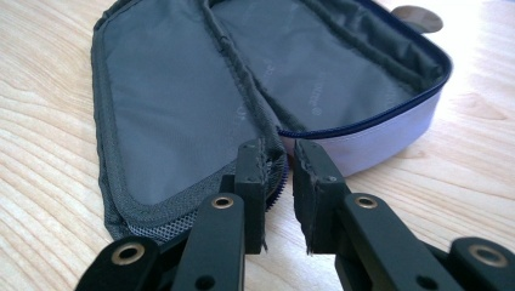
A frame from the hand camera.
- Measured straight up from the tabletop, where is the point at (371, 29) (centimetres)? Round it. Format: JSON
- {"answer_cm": 2}
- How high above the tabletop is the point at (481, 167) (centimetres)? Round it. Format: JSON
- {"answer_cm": 0}
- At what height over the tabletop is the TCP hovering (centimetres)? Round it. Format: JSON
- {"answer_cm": 5}
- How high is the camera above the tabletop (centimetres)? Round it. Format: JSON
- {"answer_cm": 15}
